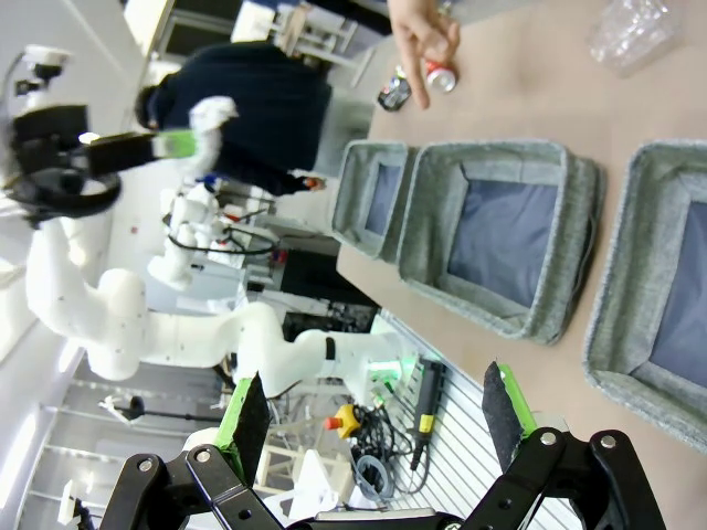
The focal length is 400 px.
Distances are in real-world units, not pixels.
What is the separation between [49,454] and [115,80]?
422.1 centimetres

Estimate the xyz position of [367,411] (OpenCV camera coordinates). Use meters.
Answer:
(0.045, 0.364, 1.038)

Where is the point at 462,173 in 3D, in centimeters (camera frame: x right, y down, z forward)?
(17.9, -16.2, 62.0)

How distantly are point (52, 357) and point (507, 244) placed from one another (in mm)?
4379

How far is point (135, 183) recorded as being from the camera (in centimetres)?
467.8

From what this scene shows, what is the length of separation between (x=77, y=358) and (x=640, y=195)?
17.411ft

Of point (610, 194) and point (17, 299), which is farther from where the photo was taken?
point (17, 299)

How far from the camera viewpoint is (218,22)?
4533 millimetres

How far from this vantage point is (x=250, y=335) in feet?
2.81

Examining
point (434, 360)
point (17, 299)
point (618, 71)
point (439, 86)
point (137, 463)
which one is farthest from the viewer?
point (17, 299)

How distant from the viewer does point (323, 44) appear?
161.65 inches

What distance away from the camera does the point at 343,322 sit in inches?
123.73

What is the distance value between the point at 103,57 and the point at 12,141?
4.41m

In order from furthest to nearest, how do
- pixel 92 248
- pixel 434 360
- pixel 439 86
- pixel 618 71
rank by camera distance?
pixel 92 248 > pixel 434 360 > pixel 439 86 > pixel 618 71

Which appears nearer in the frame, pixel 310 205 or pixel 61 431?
pixel 61 431

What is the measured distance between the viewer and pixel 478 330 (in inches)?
22.13

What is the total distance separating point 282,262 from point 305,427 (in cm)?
123.4

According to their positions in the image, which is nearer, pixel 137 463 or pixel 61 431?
pixel 137 463

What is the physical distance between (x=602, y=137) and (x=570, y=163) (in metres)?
0.10

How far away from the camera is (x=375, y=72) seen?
3.49m

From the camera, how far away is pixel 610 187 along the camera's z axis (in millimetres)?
384

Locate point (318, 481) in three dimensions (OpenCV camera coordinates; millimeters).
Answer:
(-86, 559, 992)

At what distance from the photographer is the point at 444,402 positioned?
0.82 meters
